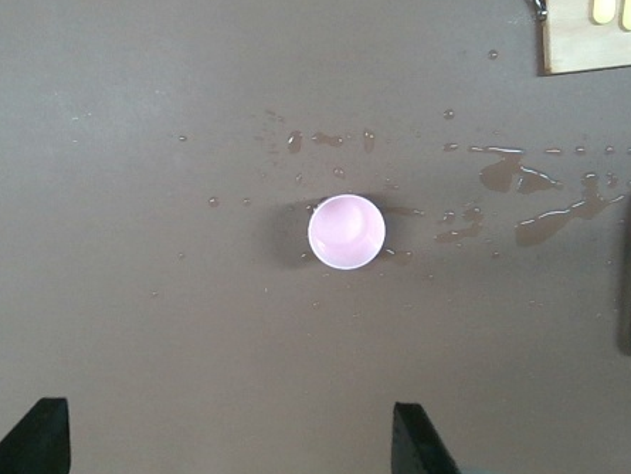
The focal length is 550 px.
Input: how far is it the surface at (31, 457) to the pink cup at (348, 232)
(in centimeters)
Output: Somewhere around 48.9 cm.
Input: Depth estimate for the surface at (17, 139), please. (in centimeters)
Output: Looks like 59.7 cm.
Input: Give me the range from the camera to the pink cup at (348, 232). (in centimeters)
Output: The depth is 59.7 cm.
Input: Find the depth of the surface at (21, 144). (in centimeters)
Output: 59.9 cm.
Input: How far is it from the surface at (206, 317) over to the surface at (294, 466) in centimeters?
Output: Best guess: 22.3 cm.
